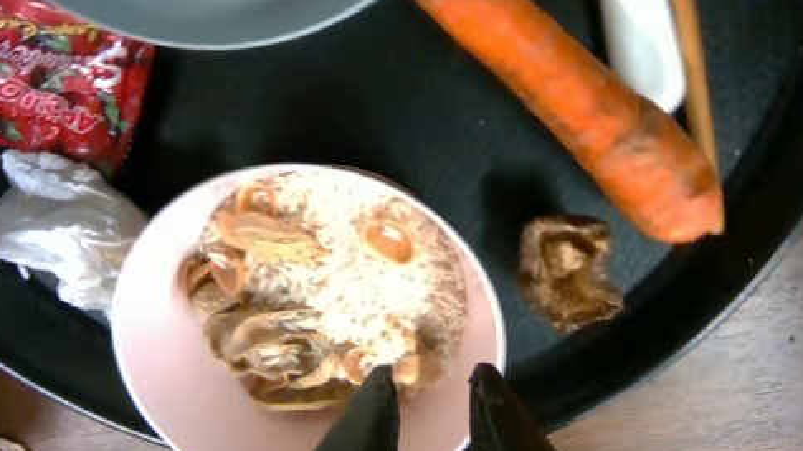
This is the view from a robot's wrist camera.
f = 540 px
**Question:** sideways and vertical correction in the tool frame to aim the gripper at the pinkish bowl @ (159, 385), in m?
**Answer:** 0.092 m left; 0.060 m down

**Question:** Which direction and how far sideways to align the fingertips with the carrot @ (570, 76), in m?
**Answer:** 0.039 m right

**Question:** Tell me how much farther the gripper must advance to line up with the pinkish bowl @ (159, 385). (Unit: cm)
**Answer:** Roughly 6.1 cm

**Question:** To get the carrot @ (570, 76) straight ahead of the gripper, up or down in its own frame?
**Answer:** Up

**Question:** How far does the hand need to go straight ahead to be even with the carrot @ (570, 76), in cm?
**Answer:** Roughly 8.5 cm

